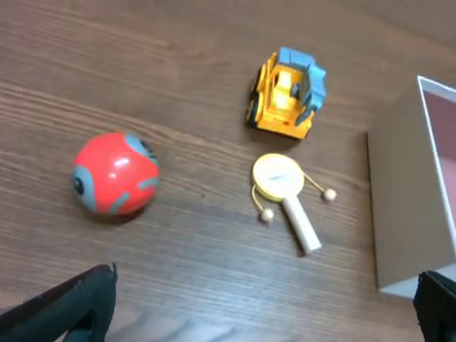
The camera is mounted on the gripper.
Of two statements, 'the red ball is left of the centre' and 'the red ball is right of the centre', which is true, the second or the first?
the first
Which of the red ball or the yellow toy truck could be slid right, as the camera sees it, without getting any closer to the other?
the yellow toy truck
